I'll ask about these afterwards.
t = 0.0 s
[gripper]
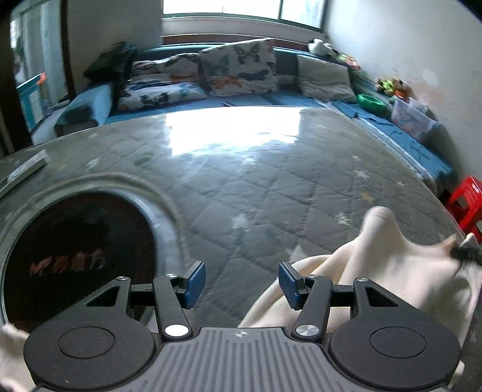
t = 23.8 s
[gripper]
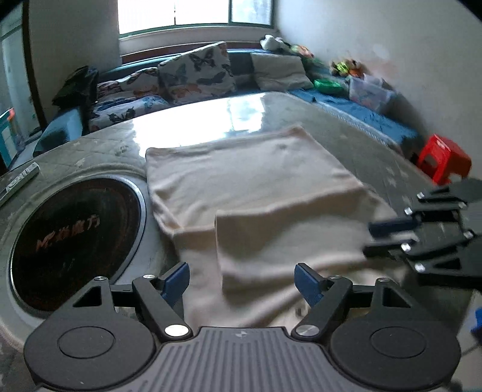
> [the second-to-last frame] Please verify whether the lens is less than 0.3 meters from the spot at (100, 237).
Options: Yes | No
Yes
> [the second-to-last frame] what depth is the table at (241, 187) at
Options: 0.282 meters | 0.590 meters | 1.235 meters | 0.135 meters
0.282 meters
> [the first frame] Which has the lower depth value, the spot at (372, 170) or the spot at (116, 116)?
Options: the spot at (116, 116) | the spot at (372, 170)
the spot at (372, 170)
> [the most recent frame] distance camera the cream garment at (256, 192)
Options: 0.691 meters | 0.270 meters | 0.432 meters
0.270 meters
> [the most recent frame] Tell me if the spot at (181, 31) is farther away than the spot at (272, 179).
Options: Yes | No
Yes
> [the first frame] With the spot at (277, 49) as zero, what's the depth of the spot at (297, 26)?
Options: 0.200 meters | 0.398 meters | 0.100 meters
0.398 meters
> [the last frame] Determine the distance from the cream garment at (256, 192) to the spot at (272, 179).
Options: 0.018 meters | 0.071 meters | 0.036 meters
0.036 meters
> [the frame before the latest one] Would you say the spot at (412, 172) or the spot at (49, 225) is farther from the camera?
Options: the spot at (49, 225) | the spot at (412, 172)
the spot at (412, 172)
